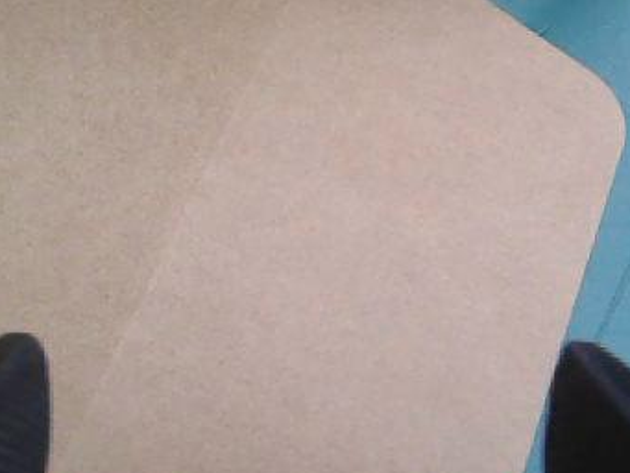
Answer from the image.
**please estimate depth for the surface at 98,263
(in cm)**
It's about 23 cm away.

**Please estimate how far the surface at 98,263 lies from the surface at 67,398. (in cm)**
The distance is about 3 cm.

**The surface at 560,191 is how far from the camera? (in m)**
About 0.24 m.

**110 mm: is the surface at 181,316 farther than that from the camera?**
yes

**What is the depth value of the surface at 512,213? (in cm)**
The camera is 24 cm from the surface at 512,213.

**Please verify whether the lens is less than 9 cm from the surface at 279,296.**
no

